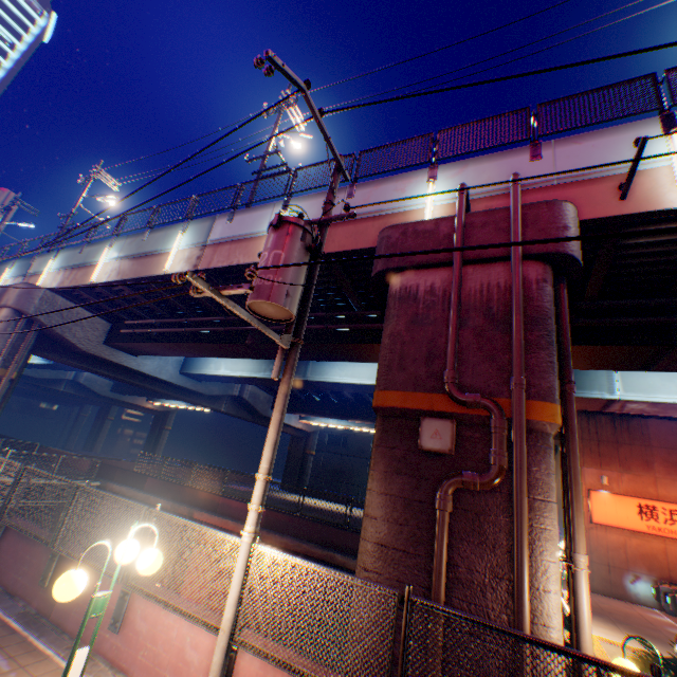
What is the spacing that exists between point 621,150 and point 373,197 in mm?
5856

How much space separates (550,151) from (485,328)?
5.29 meters

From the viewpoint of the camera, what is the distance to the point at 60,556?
666 cm

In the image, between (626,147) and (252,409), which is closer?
(626,147)

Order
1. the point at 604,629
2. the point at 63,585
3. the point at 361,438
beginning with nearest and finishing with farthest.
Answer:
the point at 63,585 → the point at 604,629 → the point at 361,438

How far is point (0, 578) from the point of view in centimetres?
713

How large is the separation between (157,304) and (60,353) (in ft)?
23.8

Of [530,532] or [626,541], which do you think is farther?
[626,541]

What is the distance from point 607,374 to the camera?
1345 centimetres

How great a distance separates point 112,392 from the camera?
44.9 m

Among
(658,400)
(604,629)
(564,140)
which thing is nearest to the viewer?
(564,140)

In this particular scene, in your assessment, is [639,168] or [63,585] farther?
[639,168]

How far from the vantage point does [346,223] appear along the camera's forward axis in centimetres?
1025

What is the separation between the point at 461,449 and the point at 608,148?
761 centimetres

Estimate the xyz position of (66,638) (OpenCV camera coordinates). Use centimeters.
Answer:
(-459, 505, 570)

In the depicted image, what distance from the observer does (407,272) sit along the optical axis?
7.72 meters

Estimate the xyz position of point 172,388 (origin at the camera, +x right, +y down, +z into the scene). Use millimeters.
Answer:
(-12249, 3718, 25047)

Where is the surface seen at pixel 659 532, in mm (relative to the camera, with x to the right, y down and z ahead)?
(15486, 9363, 16328)

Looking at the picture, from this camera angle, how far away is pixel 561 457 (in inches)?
239

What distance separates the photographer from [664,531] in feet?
53.4

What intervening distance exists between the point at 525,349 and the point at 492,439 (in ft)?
5.75

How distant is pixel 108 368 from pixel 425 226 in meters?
21.4

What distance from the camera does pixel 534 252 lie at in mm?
6586
